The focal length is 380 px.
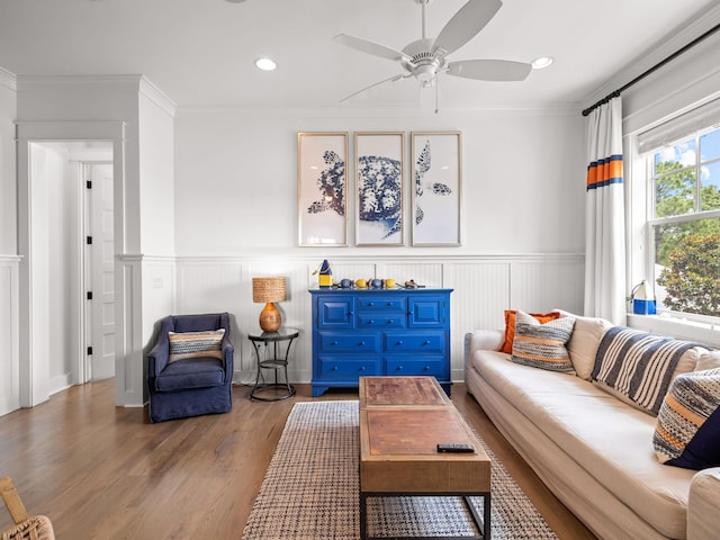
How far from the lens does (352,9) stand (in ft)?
8.11

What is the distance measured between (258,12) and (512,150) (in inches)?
111

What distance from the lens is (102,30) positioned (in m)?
2.70

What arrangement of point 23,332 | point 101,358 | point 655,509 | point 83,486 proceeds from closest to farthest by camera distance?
1. point 655,509
2. point 83,486
3. point 23,332
4. point 101,358

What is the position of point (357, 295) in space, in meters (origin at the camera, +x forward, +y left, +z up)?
(3.59, 0.03, -0.24)

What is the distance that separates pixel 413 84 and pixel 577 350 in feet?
8.80

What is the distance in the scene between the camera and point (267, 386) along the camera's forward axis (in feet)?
13.0

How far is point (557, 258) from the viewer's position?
4062 millimetres

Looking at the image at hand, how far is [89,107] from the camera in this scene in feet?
11.3

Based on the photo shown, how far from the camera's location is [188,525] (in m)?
1.83

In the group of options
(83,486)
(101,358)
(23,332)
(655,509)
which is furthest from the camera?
(101,358)

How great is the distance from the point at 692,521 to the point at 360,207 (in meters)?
3.35

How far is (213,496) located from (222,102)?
355cm

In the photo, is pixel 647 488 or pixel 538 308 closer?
pixel 647 488

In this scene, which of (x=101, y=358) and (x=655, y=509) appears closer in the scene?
(x=655, y=509)

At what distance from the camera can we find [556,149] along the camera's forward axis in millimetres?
4074

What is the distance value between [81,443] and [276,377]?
5.37 ft

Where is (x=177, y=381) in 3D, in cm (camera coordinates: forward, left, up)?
(306, 147, -90)

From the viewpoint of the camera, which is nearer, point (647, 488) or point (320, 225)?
point (647, 488)

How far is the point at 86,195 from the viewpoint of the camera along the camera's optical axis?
13.7ft

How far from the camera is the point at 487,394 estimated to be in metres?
3.03

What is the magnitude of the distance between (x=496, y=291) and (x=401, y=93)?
2.25 metres

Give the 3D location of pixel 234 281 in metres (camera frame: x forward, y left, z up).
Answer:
(4.06, 1.34, -0.13)
